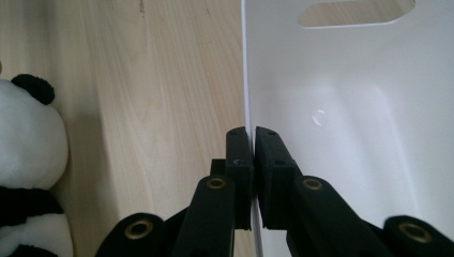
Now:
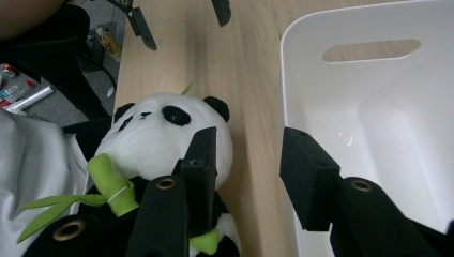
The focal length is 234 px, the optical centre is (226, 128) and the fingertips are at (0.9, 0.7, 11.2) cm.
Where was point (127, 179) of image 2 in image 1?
out of view
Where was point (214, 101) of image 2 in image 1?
[25, 80]
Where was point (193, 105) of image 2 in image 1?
out of view
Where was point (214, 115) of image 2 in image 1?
[16, 98]
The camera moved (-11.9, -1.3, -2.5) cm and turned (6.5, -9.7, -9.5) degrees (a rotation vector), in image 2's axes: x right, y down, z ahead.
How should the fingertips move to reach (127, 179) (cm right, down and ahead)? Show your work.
Match in image 1: out of view, so can't triangulate
Depth by eye ≈ 19.3 cm
Right of the camera = (x - centre x) · depth / focal length = (127 - 226) · 19.3 / 234 = -8.2 cm
Down from the camera = (y - centre y) · depth / focal length = (179 - 128) · 19.3 / 234 = 4.2 cm
From the fingertips = (right, down, depth) - fingertips = (-8.2, 4.2, 19.3) - (0.9, 0.7, 11.2) = (-9.1, 3.5, 8.1) cm
Between the fingers? no
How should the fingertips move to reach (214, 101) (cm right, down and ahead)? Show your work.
Match in image 1: (25, 80)
Lens distortion: small
With the camera's turn undone = (25, 80) rotated by (-6.5, 9.7, 9.5) degrees = (96, 86)
Parallax in x = 96 - 214 = -118 px
Pixels from centre = 96 - 226 = -130 px
Depth = (focal length · move right - pixels from centre · move ahead) / parallax = (234 · (-11.9) - (-130) · (-2.5)) / (-118) = (-2784.6 - 325) / (-118) = -3109.6 / (-118) = 26.4 cm
Right of the camera = (x - centre x) · depth / focal length = (214 - 226) · 26.4 / 234 = -1.4 cm
Down from the camera = (y - centre y) · depth / focal length = (101 - 128) · 26.4 / 234 = -3.0 cm
From the fingertips = (right, down, depth) - fingertips = (-1.4, -3.0, 26.4) - (0.9, 0.7, 11.2) = (-2.3, -3.7, 15.2) cm
Between the fingers? no
